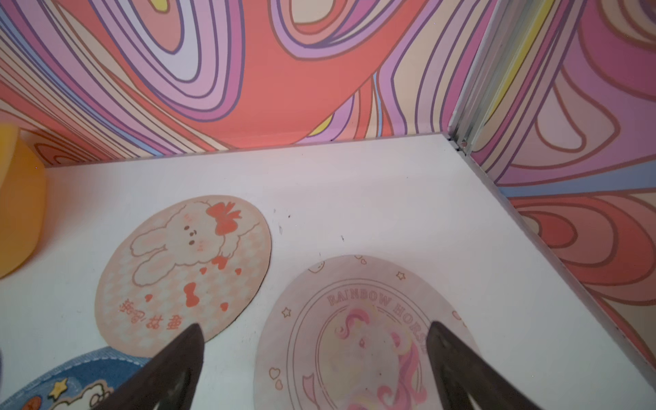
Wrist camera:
Quick check: fingertips to the pale rainbow-horse coaster at column 358, row 330, along the approach axis, how far, in centimetres? Answer in JSON.
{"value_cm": 7.0}
How far is the red bow at column 191, row 295 from where the fingertips are, in centimetres? Answer in JSON.
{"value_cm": 17.9}
Identify whether the pale rainbow-horse coaster at column 358, row 330 is left or right of the gripper in the image. Answer in JSON.
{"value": "right"}
